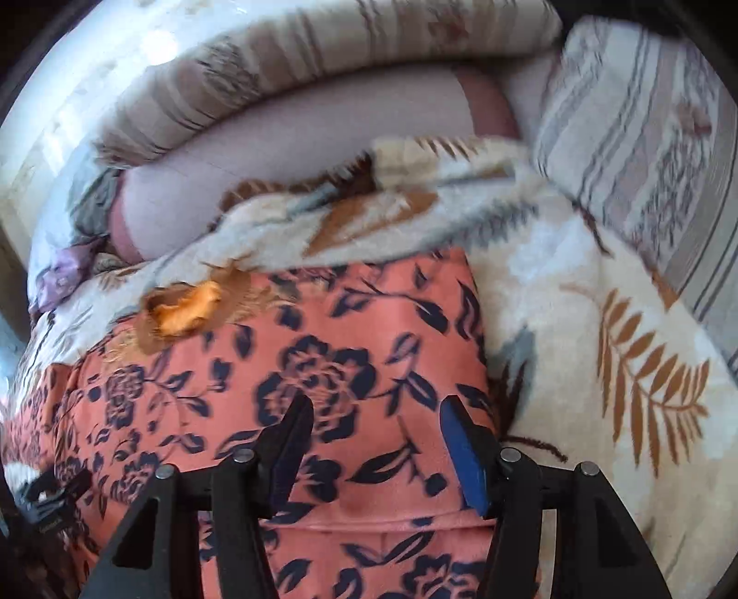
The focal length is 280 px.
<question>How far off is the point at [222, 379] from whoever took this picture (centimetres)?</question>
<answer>16.4 cm</answer>
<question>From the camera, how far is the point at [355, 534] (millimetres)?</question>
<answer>103 mm</answer>
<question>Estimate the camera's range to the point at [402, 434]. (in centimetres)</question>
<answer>12.9 cm</answer>
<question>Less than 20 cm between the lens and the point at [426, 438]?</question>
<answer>yes</answer>
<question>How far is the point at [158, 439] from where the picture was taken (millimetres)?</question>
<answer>142 mm</answer>
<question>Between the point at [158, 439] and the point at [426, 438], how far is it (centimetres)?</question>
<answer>17.6 cm</answer>
